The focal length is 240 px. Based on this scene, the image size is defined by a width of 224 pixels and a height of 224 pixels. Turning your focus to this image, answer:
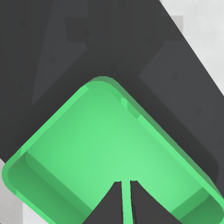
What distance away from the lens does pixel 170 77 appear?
0.838ft

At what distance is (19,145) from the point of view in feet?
0.940

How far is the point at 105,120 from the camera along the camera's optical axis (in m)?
0.269

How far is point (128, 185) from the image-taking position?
0.287m

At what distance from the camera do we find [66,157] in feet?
0.929

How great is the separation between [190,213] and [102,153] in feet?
0.428

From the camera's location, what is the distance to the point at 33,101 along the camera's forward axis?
272mm

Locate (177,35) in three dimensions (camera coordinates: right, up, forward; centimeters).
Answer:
(6.7, 8.0, 24.4)

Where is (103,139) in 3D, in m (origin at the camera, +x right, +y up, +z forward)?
(-0.010, -0.032, 0.274)

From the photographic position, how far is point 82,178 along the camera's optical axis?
0.946 feet

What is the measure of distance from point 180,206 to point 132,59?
0.614 feet

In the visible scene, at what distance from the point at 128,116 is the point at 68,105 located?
7.3 cm

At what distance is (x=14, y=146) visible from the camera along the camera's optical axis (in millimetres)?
287
